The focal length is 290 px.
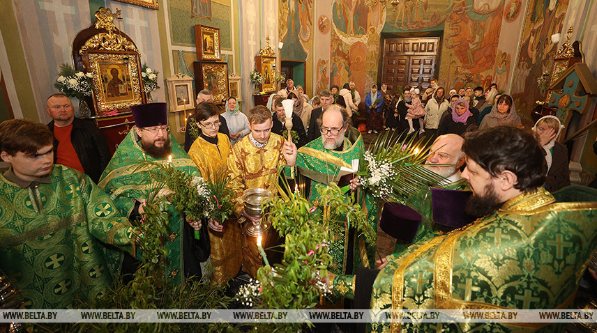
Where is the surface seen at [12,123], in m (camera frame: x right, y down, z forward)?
(-1.82, -0.27, 1.83)

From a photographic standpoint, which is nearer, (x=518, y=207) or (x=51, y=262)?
(x=518, y=207)

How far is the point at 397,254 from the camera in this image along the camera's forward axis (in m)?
1.75

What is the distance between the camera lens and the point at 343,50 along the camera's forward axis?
56.8ft

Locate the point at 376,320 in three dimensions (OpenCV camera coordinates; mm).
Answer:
(424, 842, 1570)

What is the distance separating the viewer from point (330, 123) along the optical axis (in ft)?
10.0

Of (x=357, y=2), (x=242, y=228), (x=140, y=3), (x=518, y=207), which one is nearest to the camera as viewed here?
(x=518, y=207)

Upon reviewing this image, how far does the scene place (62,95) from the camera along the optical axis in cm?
403

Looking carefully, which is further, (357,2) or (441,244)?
(357,2)

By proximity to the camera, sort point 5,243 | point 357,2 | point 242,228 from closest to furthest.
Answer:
point 5,243 → point 242,228 → point 357,2

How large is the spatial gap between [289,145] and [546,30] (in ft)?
41.2

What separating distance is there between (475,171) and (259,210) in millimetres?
1669

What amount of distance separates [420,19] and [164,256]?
58.8ft

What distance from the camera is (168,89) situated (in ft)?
25.3

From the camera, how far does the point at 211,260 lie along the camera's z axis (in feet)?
11.3

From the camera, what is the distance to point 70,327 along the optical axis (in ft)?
5.26

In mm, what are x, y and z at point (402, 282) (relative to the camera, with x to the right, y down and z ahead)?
(544, 610, 1511)

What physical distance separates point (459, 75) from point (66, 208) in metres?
17.7

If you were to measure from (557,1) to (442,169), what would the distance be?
11.4 meters

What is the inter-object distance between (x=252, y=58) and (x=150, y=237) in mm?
10524

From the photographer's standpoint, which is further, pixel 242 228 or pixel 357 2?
pixel 357 2

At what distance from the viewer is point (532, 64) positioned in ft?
36.9

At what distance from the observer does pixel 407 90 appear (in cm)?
1228
